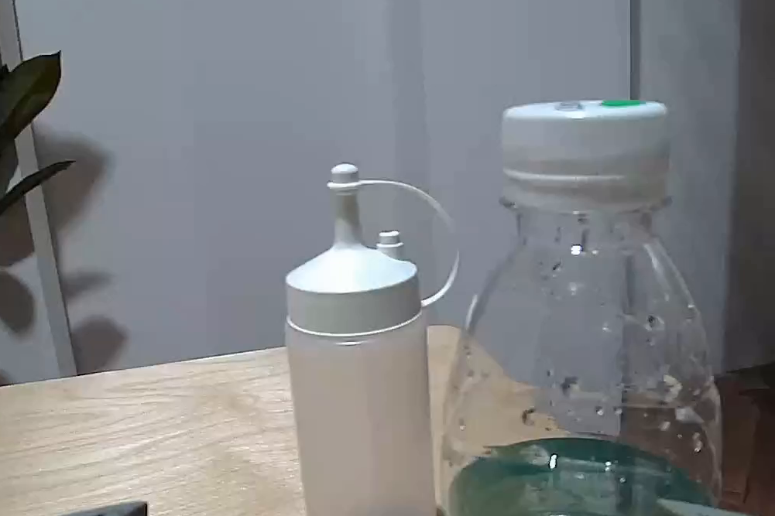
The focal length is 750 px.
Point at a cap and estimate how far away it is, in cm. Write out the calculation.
Location: (577, 155)
Endpoints: (503, 157), (668, 154)
Size in the image = sqrt((668 - 503)^2 + (157 - 154)^2) = 165 px
Physical size: about 3.1 cm
Distance = focal length * physical size / size in the image = 750 * 3.1 / 165 = 14.1 cm
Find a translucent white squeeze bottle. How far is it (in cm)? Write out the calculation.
Location: (356, 315)
Endpoints: (290, 378), (428, 383)
Size in the image = sqrt((428 - 290)^2 + (383 - 378)^2) = 138 px
Physical size: about 4.9 cm
Distance = focal length * physical size / size in the image = 750 * 4.9 / 138 = 26.6 cm
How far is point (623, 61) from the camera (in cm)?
167.0
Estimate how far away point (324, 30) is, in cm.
164.7
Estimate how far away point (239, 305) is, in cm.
175.9
